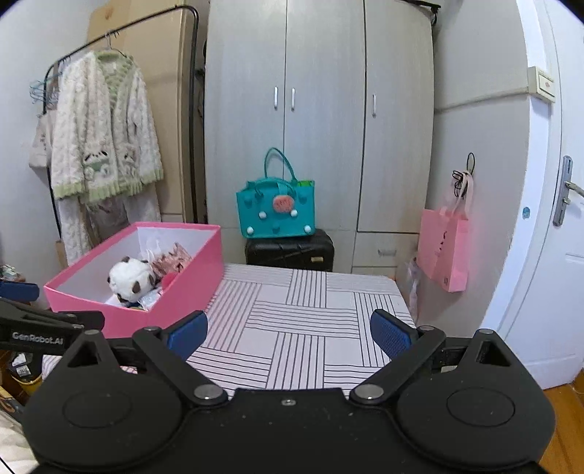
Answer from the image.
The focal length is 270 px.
Q: Point to a teal handbag. (Use "not visible" if it's out of view.)
A: (276, 208)
Q: Locate any plush with one point. (Use "not visible" if it's out of view.)
A: (130, 279)
Q: I need to know: is the black suitcase at (289, 251) over 100in from the camera? Yes or no? (Use "not visible" if it's out of view.)
A: no
